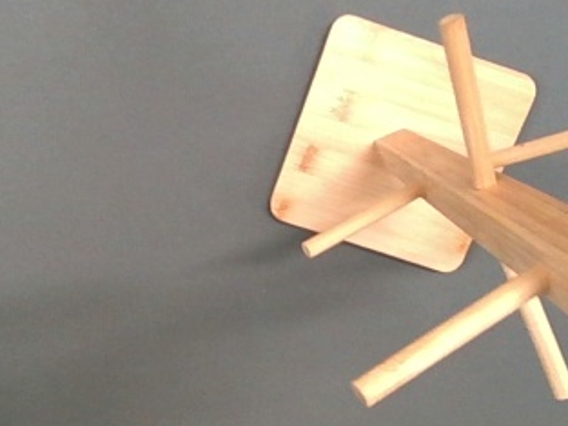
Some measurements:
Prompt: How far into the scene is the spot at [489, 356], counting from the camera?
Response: 61 cm

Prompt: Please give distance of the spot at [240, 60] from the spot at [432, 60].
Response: 14 cm

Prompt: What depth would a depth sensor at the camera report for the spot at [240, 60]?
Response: 54 cm

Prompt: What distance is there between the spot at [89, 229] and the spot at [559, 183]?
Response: 37 cm

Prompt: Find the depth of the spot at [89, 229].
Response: 56 cm

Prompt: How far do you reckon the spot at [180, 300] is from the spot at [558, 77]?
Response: 34 cm

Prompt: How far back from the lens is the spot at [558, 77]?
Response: 56 cm

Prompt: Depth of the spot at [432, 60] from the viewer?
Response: 54 cm

